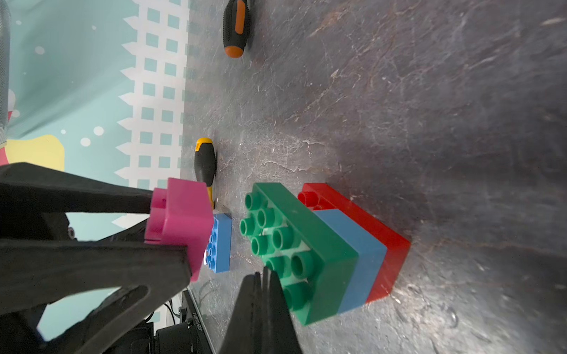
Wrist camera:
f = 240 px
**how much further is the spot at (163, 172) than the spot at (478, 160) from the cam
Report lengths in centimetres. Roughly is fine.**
56 cm.

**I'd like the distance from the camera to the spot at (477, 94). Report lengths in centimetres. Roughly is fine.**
11 cm.

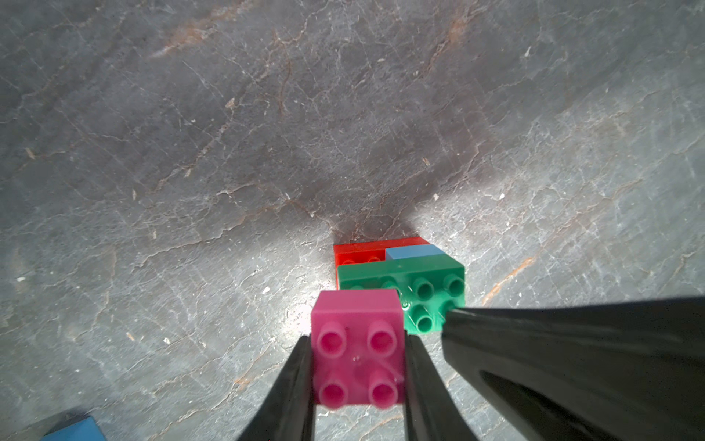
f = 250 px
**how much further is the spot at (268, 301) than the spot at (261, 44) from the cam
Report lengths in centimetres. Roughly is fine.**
2 cm.

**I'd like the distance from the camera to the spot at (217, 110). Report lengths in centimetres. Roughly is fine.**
15 cm.

